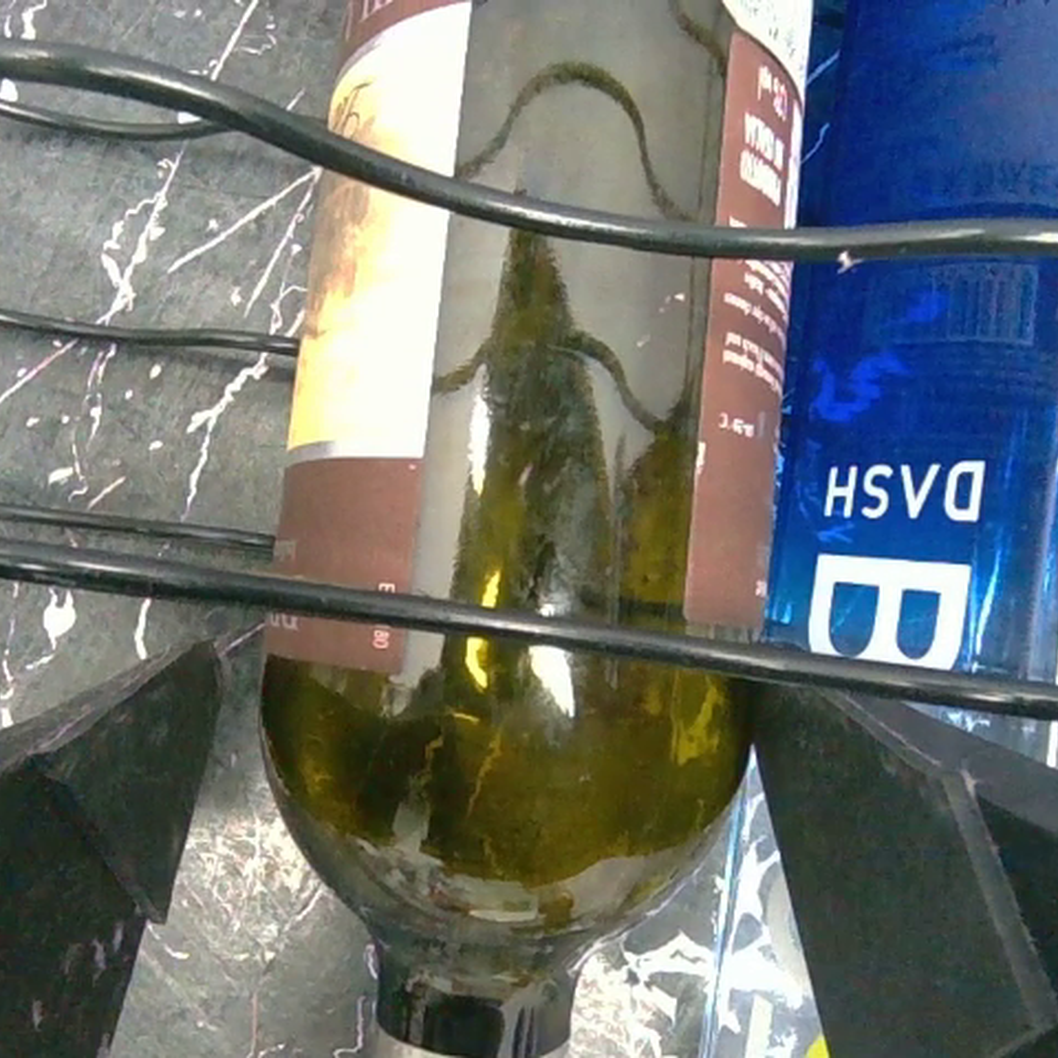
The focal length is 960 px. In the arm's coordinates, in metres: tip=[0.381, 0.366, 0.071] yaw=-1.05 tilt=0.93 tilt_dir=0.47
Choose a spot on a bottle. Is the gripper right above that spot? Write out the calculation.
Bottle: at (541, 375)
Spot straight below the gripper: (481, 661)
Offset right in the picture ≈ 0.005 m
Offset up in the picture ≈ 0.036 m
Picture right, in the arm's axes = (cos(yaw), sin(yaw)) = (cos(-1.05), sin(-1.05)) = (0.498, -0.867)
Picture up, in the arm's axes = (-sin(yaw), cos(yaw)) = (0.867, 0.498)
Move = offset right × picture right + offset up × picture up = 0.005 × (0.498, -0.867) + 0.036 × (0.867, 0.498) = (0.034, 0.014) m
New position = tip + move = (0.381, 0.366) + (0.034, 0.014) = (0.415, 0.380) m
Length of the move = √(0.034² + 0.014²) = 0.037 m
Lined up (within 0.02 m)? 0.037 ≥ 0.02, so no
